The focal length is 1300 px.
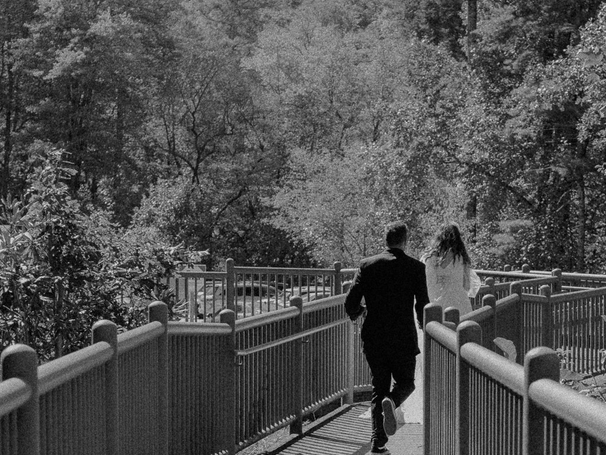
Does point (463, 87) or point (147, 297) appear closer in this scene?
point (147, 297)

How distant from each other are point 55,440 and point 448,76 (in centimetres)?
3095

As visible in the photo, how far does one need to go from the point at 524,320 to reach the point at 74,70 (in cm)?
4302

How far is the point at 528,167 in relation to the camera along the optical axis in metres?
33.0

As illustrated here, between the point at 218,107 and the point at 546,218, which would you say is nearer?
the point at 546,218

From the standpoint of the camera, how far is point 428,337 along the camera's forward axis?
808cm

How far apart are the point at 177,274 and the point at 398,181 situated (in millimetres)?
18754

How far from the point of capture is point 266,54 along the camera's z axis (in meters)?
56.8

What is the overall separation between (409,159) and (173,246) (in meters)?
20.2

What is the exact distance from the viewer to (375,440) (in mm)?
10554

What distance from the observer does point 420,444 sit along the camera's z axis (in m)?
11.4

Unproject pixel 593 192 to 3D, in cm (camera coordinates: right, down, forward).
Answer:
(761, -90, 3400)

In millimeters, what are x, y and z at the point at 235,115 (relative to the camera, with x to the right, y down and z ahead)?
(-2934, -4821, 56561)

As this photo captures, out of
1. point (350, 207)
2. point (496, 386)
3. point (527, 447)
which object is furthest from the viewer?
point (350, 207)

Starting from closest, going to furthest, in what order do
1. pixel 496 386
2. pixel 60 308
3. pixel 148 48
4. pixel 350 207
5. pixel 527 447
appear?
1. pixel 527 447
2. pixel 496 386
3. pixel 60 308
4. pixel 350 207
5. pixel 148 48

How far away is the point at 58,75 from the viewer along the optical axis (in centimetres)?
5450

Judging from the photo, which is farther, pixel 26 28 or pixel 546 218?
pixel 26 28

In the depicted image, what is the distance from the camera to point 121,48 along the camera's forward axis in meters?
53.9

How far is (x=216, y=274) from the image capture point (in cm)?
1892

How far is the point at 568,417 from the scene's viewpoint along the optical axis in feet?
12.3

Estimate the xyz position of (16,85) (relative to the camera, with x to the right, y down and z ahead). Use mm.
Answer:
(-13067, -6461, 59689)

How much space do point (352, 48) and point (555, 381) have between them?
51.0m

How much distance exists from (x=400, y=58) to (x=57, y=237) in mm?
35953
